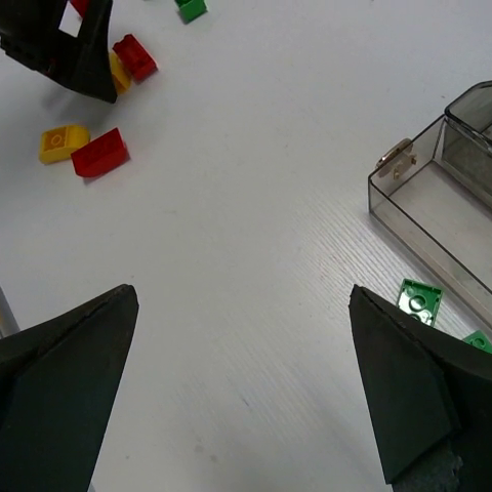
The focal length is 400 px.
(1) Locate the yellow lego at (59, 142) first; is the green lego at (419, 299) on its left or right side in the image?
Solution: right
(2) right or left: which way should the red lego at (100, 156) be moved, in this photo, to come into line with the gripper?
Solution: right
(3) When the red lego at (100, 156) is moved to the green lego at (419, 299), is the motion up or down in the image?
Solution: down
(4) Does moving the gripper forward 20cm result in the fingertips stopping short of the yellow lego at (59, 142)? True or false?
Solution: true
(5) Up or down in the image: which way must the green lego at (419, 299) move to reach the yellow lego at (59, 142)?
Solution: up
